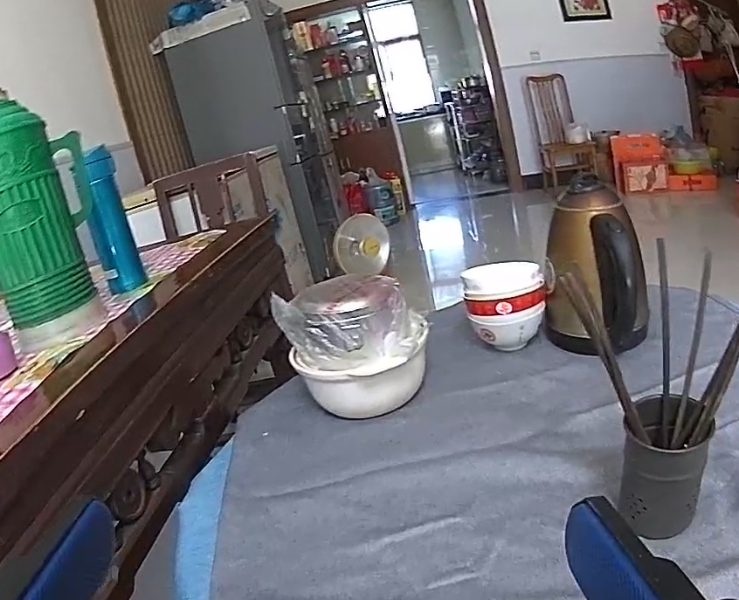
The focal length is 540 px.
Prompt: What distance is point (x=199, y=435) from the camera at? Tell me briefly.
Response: I'd say 2.2 feet.

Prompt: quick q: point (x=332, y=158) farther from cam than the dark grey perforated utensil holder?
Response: yes

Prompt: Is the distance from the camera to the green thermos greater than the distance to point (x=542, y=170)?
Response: no

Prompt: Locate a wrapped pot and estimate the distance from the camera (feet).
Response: (x=357, y=351), 2.0 feet

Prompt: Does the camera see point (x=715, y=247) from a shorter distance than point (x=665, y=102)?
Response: yes

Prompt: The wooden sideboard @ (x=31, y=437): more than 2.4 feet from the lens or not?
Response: no

